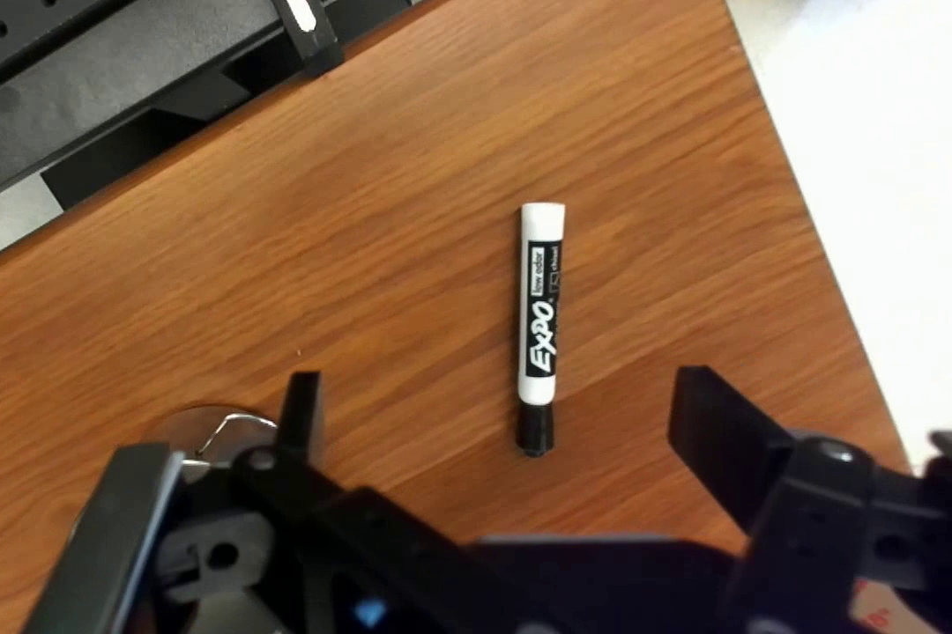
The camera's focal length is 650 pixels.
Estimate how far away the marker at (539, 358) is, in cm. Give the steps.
Physical size ≈ 12.3 cm
Endpoints: (538, 456), (543, 203)
Size in pixels = √((543 − 538)² + (456 − 203)²) = 253 px
Distance from the camera = focal length × physical size / size in pixels = 650 × 12.3 / 253 = 31.6 cm
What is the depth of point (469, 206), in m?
0.30
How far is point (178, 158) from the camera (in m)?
0.29
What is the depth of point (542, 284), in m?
0.29
